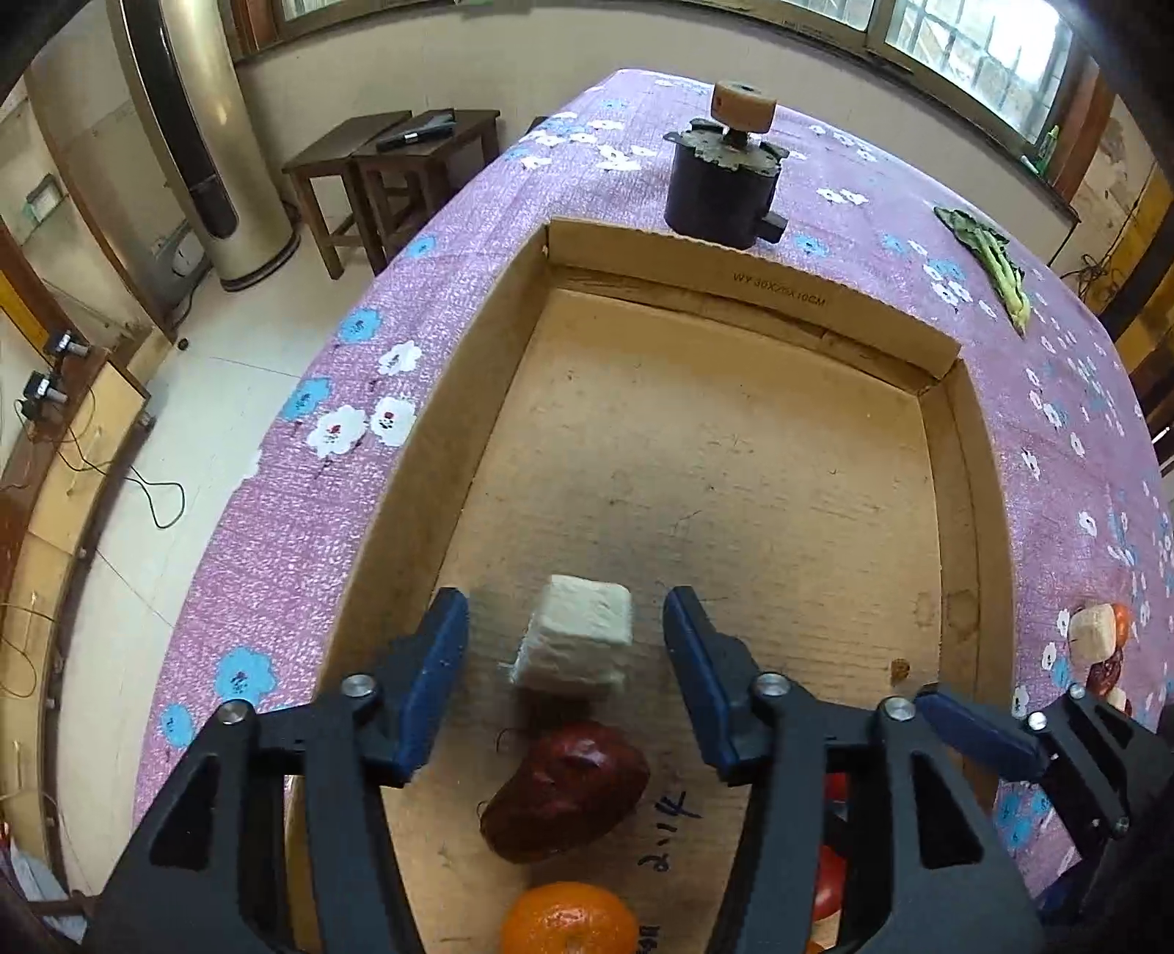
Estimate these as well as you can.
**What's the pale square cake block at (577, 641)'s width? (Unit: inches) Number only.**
0.9

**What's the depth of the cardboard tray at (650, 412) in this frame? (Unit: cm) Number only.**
16.3

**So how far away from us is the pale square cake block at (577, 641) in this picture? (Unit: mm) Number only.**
95

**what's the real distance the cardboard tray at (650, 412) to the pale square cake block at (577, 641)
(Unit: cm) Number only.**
9.6

